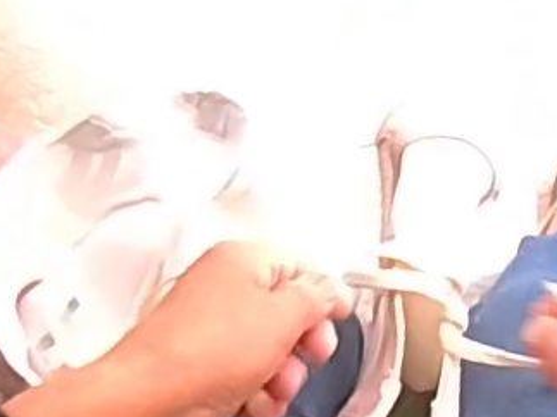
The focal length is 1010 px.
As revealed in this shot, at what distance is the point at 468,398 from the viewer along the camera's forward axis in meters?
0.480

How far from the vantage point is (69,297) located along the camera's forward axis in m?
0.659

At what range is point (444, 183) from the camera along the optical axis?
1.569 feet

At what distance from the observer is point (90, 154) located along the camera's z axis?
655mm

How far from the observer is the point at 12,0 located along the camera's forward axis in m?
1.103

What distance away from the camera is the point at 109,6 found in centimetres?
110.4

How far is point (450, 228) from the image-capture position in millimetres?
475

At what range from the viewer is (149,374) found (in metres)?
0.356

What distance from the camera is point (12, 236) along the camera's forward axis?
668 millimetres

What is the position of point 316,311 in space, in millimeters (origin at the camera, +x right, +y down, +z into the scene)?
(16, 43, 418)

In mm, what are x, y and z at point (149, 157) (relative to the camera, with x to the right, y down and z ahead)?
(-78, -30, 637)
